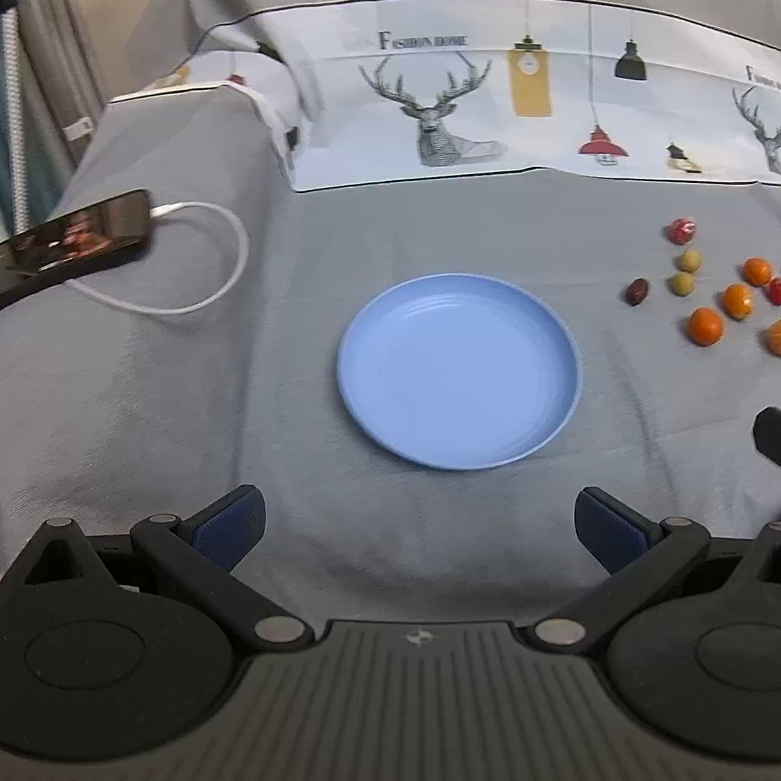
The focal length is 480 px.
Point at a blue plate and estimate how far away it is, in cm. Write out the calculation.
Location: (456, 371)
Opposite edges: (337, 371), (581, 371)
Size in pixels = 581 - 337 = 244 px
Actual size ≈ 20.3 cm
Distance = focal length · actual size / size in pixels = 480 · 20.3 / 244 = 39.9 cm
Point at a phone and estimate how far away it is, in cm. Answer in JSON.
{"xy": [107, 235], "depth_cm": 28.0}
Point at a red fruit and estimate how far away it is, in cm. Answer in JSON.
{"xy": [777, 292], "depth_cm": 45.3}
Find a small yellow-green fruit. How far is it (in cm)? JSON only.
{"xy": [681, 283], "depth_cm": 46.2}
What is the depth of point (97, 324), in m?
0.259
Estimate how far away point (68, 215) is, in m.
0.293
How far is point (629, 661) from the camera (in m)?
0.051
